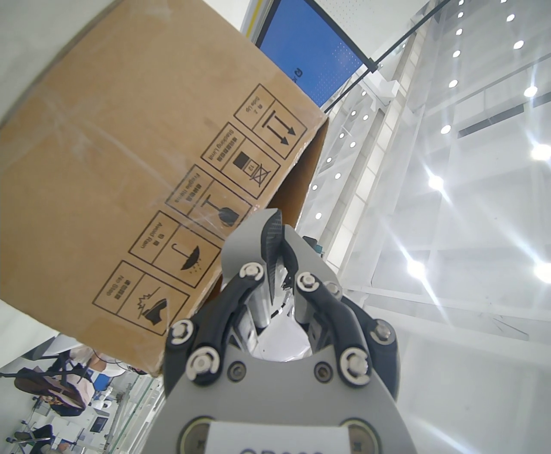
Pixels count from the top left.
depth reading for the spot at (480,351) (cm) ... 333.2
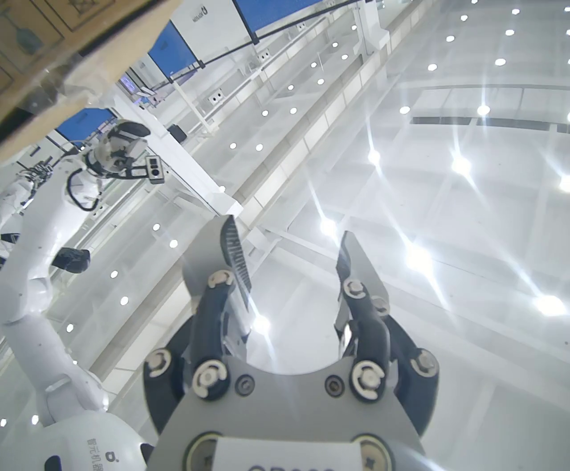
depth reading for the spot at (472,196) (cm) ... 421.8
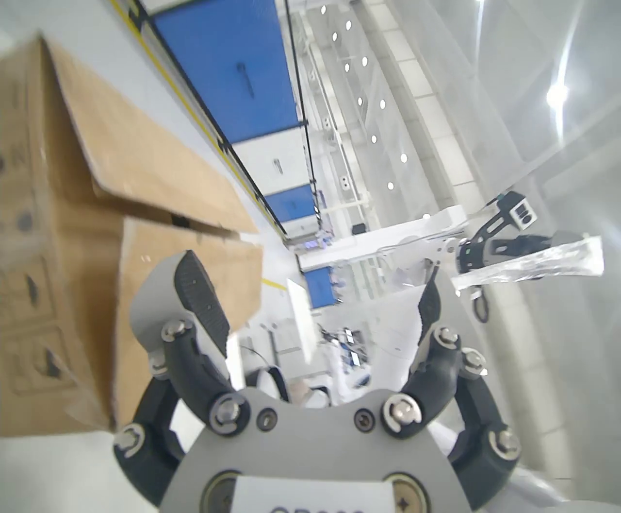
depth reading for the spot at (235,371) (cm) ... 58.5
